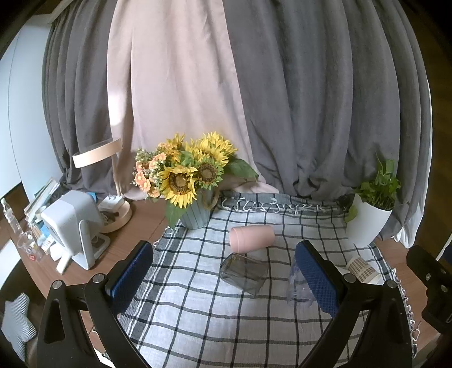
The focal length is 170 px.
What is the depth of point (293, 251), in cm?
42.9
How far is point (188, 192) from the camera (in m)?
0.365
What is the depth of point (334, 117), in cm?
38.1
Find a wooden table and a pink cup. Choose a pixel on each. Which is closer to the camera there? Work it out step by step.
Wooden table: pixel (136, 226), depth ≈ 53.3 cm
Pink cup: pixel (251, 238), depth ≈ 42.2 cm
Comparison: 42.2 < 53.3
Closer to the camera: pink cup
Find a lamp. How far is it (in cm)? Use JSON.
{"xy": [97, 154], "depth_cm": 37.4}
